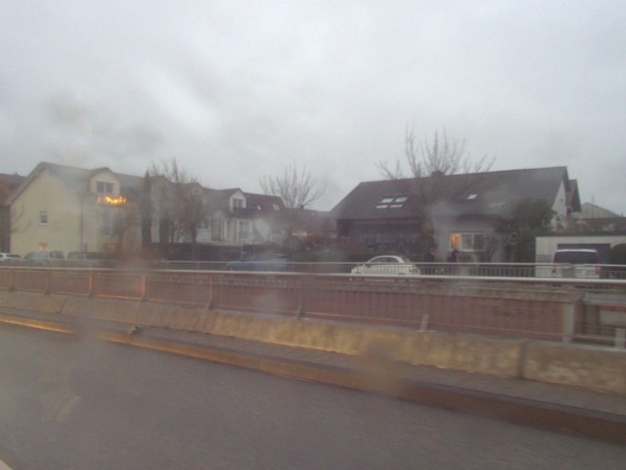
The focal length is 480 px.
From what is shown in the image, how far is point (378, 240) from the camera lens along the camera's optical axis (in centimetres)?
4098

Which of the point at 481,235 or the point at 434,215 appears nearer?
the point at 434,215

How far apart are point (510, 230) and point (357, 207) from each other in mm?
14409

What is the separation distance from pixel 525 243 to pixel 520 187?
23.9 feet

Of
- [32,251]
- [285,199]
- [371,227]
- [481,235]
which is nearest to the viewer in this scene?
[285,199]

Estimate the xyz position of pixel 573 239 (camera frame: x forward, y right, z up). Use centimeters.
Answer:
(2611, 1381, -24)

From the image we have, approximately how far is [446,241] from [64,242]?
32402mm

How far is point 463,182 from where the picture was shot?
54.4 feet

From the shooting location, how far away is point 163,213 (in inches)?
1550

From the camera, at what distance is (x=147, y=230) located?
40.2m

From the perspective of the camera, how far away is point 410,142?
18263mm

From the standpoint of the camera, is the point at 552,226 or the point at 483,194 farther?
the point at 552,226

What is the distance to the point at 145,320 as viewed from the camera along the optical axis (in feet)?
29.7

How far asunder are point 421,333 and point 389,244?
75.2 ft

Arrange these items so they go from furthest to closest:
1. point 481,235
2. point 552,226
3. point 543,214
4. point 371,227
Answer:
point 371,227, point 481,235, point 552,226, point 543,214

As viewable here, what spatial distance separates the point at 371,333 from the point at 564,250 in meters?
11.0

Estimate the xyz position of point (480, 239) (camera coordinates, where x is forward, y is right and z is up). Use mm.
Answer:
(32773, 11260, -291)

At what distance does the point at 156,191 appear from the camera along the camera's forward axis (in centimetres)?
4197

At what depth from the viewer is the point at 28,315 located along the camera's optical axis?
11.3 m

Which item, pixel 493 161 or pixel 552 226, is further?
pixel 552 226

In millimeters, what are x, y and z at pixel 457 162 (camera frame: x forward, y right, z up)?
(16611, 4889, 2380)

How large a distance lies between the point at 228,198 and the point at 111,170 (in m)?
15.3

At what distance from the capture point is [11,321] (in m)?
10.7
